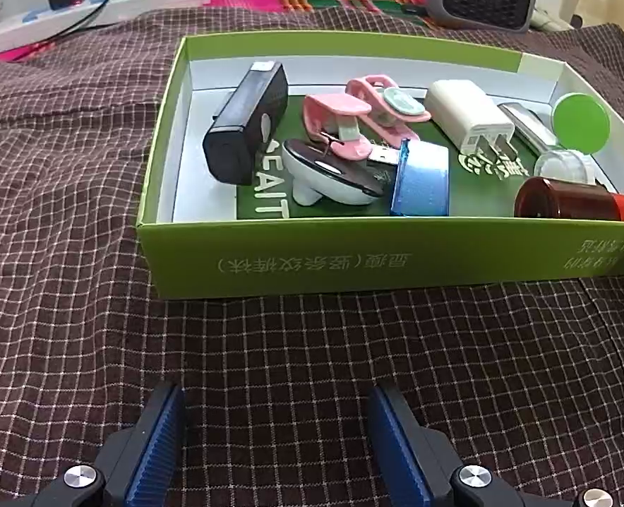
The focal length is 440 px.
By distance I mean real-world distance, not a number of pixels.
**Distance from point 231,342 to point 113,145? Roughly is fine.**
Close to 14 centimeters.

**In terms of distance to the camera, which is greater: point 257,118 or point 231,342?**
Point 257,118 lies farther out.

**distance point 305,263 and point 464,373
Roughly is fine.**
~6 centimeters

